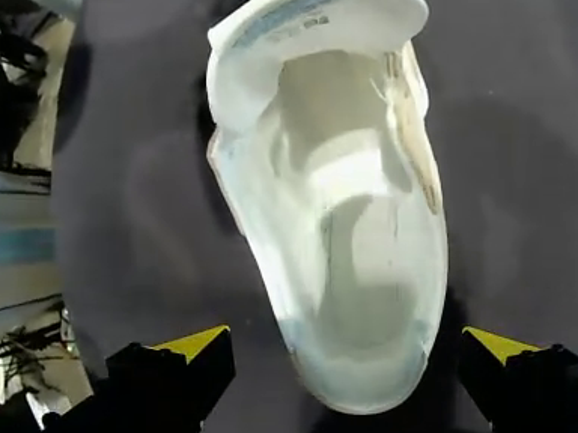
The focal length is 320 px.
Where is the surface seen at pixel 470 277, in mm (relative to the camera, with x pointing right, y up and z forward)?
(126, -44, 194)

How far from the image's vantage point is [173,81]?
0.843 feet

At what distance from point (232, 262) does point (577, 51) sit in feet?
1.149

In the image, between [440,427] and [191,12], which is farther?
[191,12]

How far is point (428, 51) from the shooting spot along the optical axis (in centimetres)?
20.0

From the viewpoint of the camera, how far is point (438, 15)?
0.197 metres

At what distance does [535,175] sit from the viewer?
0.179m

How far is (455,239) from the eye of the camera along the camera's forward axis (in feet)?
0.647

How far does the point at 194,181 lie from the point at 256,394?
183 mm

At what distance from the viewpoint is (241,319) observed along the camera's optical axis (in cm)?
23.9

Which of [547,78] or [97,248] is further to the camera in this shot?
[97,248]

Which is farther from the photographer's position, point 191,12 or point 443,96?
point 191,12

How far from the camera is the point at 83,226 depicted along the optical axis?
11.32 inches

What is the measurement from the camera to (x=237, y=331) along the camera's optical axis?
0.241 meters

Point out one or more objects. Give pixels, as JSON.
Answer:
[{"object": "shoe", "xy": [327, 193]}]

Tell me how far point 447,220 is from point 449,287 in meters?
0.049

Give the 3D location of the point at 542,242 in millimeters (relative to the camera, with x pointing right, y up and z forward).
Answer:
(185, -20, 178)

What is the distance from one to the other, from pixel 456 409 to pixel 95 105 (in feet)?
1.482
